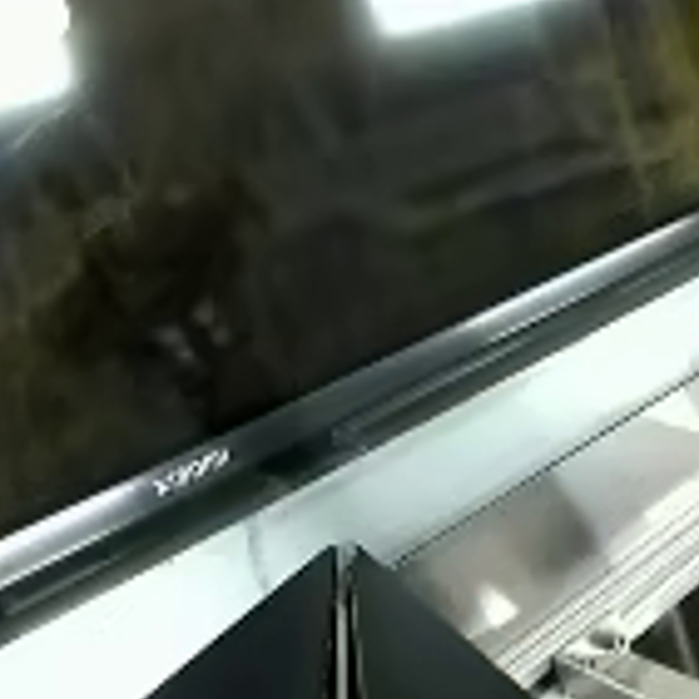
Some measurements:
Q1. Please identify which of the surface at (582, 552) and the surface at (235, 433) is nearest the camera.
A1. The surface at (235, 433) is in front.

Q2. Please identify which of the surface at (537, 240) and the surface at (275, 210) is nearest the camera.
A2. The surface at (275, 210) is in front.

Q3. Please identify which of the surface at (329, 513) and the surface at (651, 294) is nearest the camera.
A3. The surface at (329, 513) is in front.

Q4. what depth is the surface at (324, 17) at
A4. Approximately 41.3 cm.

Q5. Estimate the true distance between the surface at (537, 240) and the surface at (235, 433).
A5. Roughly 16.2 cm in a straight line.

Q6. Measure the straight-line distance from the surface at (275, 210) to the surface at (582, 552).
A6. Around 18.5 cm, point to point.

